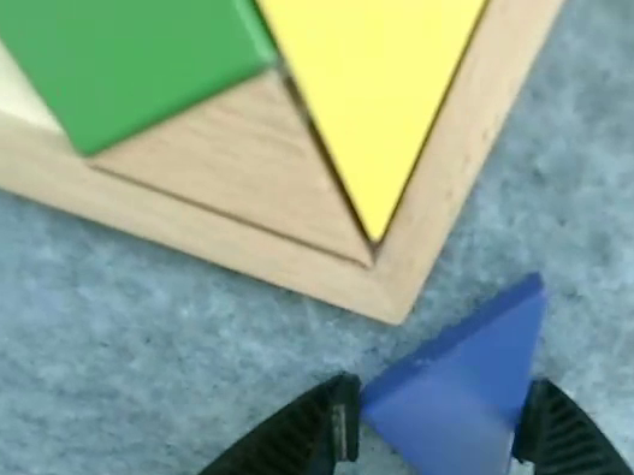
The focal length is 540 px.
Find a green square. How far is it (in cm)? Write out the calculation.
Position in the image: (132, 54)
Edge pixels: (28, 77), (249, 77)
Size in pixels = 249 − 28 = 221 px
Real size ≈ 3.3 cm
Distance = focal length × real size ÷ size in pixels = 540 × 3.3 ÷ 221 = 8.1 cm
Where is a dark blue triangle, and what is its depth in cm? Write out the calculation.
Position in the image: (462, 398)
Edge pixels: (380, 375), (523, 408)
Size in pixels = √((523 − 380)² + (408 − 375)²) = 147 px
Real size ≈ 3.0 cm
Distance = focal length × real size ÷ size in pixels = 540 × 3.0 ÷ 147 = 11.0 cm
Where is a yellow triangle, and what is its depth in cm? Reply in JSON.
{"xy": [373, 84], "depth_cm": 8.0}
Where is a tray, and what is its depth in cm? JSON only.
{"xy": [446, 230], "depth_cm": 9.3}
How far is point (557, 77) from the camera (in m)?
0.089
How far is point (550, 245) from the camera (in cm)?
10.3
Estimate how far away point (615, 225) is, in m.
0.101
